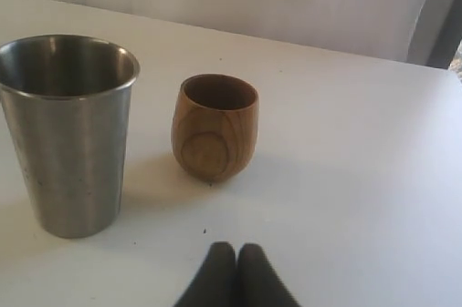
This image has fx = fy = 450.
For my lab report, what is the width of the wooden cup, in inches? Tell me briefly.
Probably around 2.8 inches.

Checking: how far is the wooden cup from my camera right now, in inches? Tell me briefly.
The wooden cup sits about 14.2 inches away.

